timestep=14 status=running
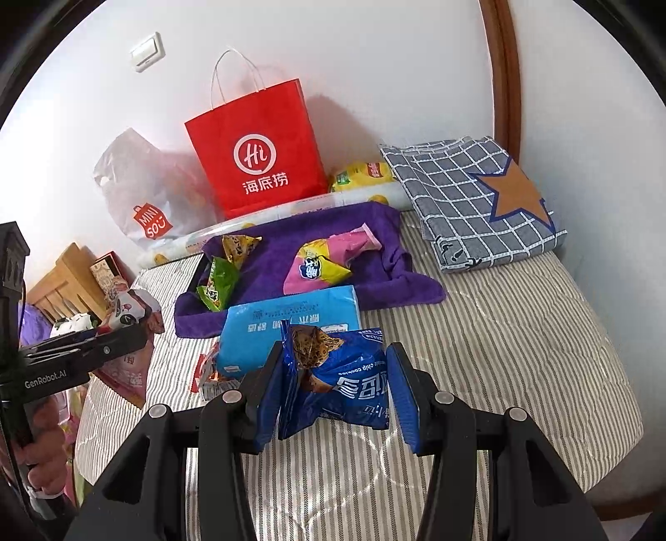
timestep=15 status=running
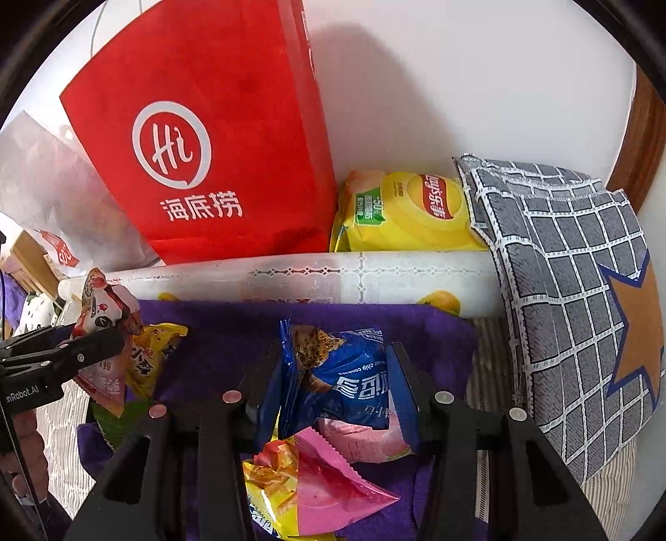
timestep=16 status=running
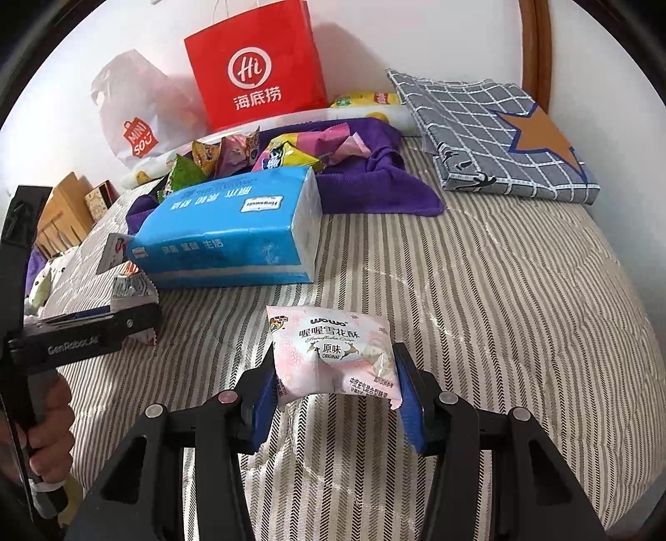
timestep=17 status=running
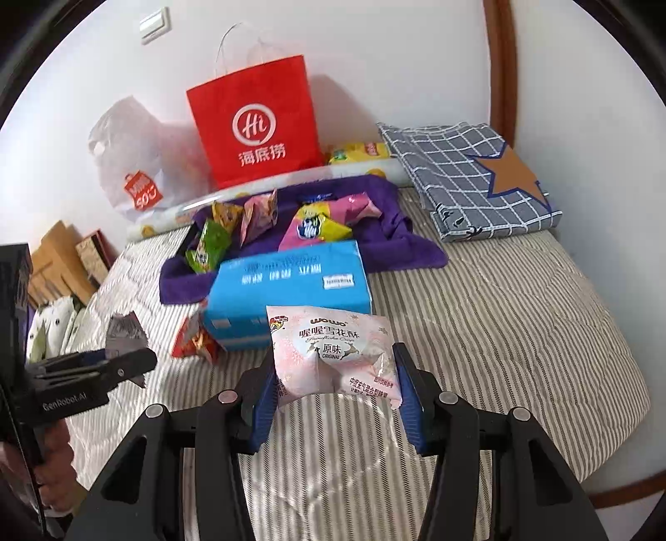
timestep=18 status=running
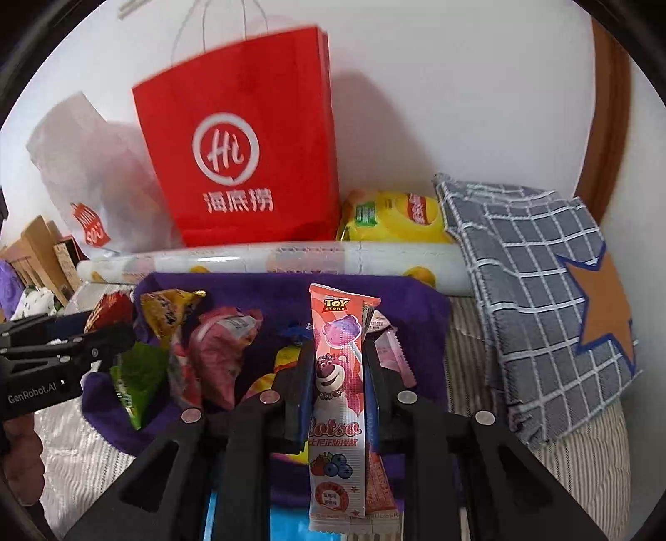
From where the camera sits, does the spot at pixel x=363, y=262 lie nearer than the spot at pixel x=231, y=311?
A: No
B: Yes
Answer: A: No
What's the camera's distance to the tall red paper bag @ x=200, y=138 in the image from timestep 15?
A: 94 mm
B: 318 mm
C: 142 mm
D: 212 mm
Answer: C: 142 mm
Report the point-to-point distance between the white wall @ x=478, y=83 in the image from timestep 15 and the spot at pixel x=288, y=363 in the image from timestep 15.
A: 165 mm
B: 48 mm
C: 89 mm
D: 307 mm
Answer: D: 307 mm
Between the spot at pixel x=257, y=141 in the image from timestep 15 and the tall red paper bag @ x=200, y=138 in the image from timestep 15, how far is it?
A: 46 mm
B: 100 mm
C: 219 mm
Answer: A: 46 mm
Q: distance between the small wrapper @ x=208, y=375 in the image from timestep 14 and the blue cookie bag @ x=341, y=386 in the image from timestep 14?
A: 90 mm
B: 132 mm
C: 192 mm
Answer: C: 192 mm
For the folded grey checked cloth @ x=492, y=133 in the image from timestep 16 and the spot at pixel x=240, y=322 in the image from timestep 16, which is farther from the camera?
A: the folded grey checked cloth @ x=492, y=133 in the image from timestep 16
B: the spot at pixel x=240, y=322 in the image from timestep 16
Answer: A: the folded grey checked cloth @ x=492, y=133 in the image from timestep 16
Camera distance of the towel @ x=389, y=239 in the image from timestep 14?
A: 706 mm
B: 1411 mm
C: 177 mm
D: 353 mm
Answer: D: 353 mm
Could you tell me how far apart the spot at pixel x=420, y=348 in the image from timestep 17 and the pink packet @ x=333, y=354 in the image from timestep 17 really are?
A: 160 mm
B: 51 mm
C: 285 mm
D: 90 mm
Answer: A: 160 mm
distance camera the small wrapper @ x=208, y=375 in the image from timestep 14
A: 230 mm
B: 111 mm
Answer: A: 230 mm
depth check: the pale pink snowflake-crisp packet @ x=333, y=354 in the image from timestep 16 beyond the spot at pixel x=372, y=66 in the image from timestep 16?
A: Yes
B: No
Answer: B: No
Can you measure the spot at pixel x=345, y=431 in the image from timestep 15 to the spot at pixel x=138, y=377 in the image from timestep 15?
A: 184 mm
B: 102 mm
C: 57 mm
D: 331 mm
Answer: A: 184 mm
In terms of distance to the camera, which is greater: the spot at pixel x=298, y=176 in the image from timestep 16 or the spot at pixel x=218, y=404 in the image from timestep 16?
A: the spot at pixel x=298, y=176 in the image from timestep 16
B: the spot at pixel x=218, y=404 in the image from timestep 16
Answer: A: the spot at pixel x=298, y=176 in the image from timestep 16
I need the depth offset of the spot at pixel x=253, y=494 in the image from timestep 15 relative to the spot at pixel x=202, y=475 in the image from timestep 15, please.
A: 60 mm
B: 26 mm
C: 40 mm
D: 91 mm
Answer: A: 60 mm
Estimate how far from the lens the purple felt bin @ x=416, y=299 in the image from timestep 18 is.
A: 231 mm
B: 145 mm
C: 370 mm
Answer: A: 231 mm
